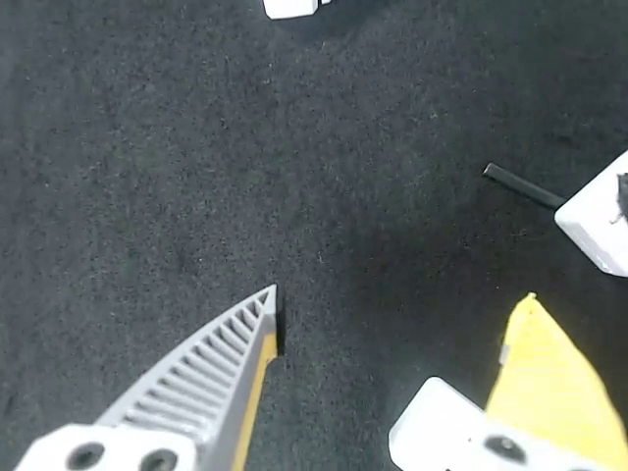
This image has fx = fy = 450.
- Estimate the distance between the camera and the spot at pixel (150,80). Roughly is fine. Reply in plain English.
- The z-distance from the camera to the spot at pixel (150,80) is 18 cm.
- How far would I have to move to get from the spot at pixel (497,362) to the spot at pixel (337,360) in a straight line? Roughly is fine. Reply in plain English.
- Straight-line distance, the spot at pixel (497,362) to the spot at pixel (337,360): 6 cm.
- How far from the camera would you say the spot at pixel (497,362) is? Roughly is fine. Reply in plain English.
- The scene depth at the spot at pixel (497,362) is 16 cm.
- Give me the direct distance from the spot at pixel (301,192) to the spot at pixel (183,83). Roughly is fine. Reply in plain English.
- The estimated distance from the spot at pixel (183,83) to the spot at pixel (301,192) is 7 cm.
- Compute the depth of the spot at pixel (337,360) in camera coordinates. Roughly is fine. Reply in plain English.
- The depth of the spot at pixel (337,360) is 17 cm.
